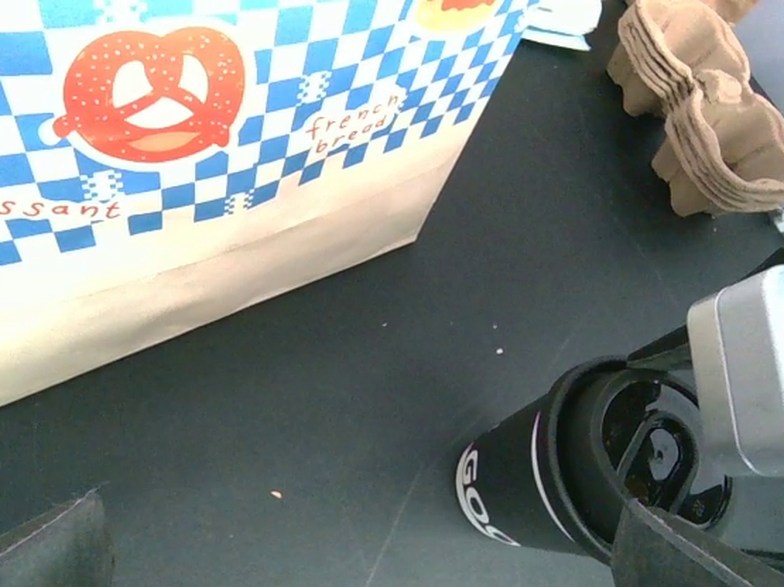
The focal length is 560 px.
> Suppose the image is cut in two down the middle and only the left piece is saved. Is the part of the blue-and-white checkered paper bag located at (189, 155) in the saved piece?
yes
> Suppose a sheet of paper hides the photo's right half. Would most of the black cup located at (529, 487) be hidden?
yes
